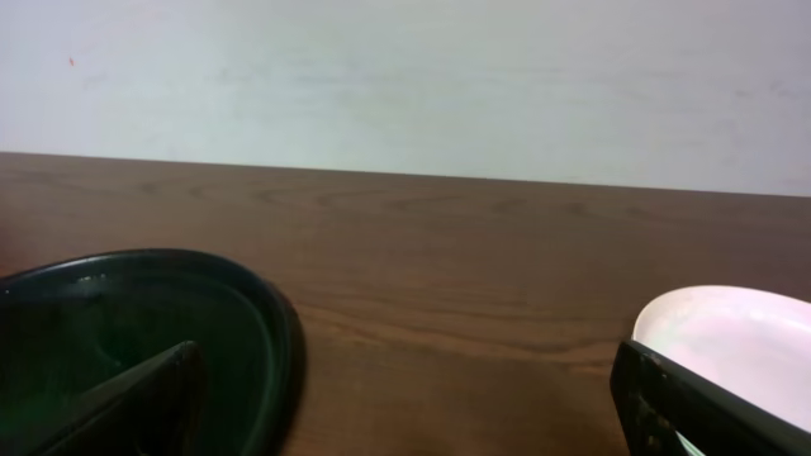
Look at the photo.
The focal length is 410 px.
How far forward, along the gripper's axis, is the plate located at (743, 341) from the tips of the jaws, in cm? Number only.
16.7
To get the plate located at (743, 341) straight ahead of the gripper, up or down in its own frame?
down
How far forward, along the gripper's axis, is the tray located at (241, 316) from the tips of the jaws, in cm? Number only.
22.4
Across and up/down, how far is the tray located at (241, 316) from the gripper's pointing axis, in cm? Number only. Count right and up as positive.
(-14.3, -15.1)
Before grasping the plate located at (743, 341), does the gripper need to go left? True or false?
false
